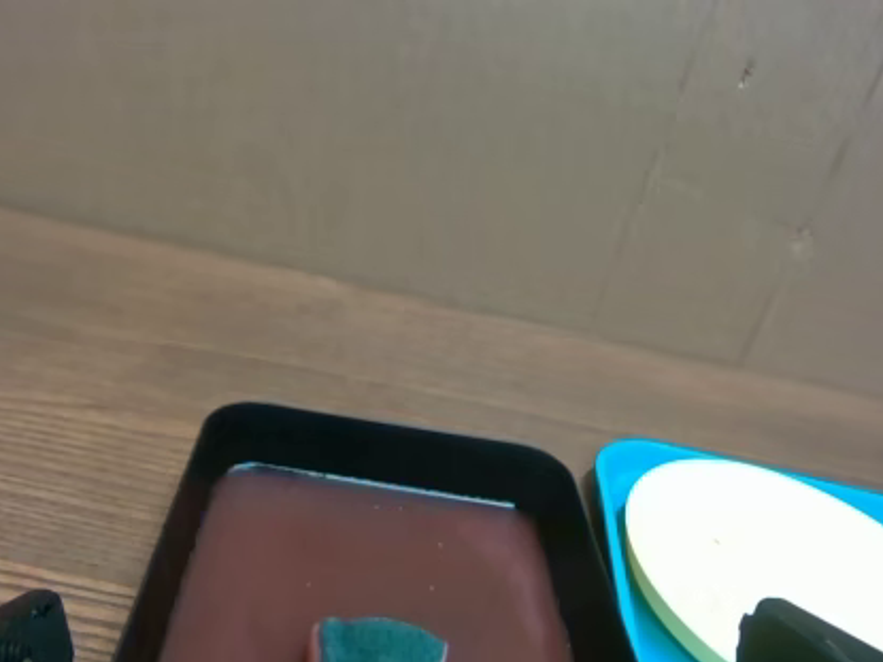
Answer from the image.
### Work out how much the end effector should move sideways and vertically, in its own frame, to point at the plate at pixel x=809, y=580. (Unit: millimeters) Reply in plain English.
To center the plate at pixel x=809, y=580 on the tool axis, the gripper moves 222 millimeters right and 192 millimeters down.

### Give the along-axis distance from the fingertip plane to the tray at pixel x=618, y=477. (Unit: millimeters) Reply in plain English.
The along-axis distance from the fingertips to the tray at pixel x=618, y=477 works out to 287 millimeters.

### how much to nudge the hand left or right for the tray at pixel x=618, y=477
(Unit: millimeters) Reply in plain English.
The lateral move that lines the hand up with the tray at pixel x=618, y=477 is 129 millimeters right.

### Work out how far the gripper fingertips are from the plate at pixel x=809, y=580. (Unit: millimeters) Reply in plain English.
The distance separating the plate at pixel x=809, y=580 from the fingertips is 369 millimeters.

